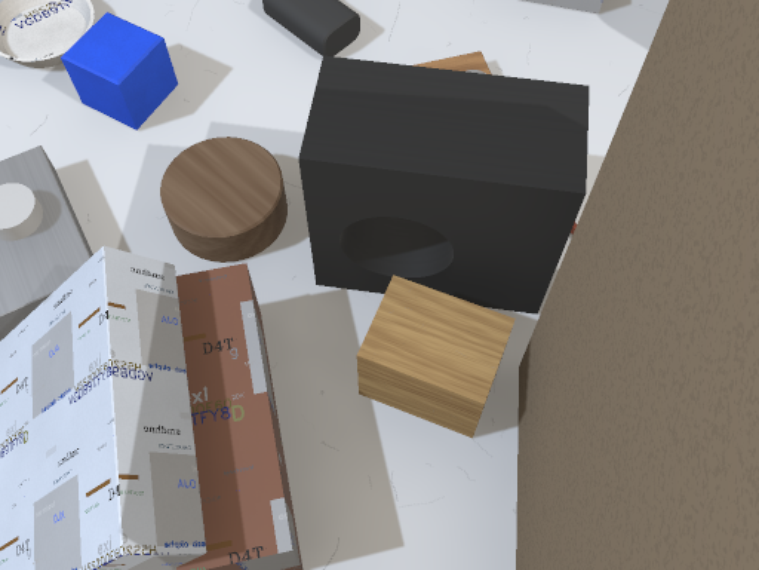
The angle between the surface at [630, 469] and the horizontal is 90°.
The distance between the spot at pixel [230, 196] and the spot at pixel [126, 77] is 7.6 cm.
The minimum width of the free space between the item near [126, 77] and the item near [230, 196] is 4.0 cm.
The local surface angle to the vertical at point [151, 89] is 0°.
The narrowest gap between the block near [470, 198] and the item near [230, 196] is 1.9 cm.
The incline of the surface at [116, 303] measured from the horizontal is 46°.
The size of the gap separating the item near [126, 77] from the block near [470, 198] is 10.1 cm.
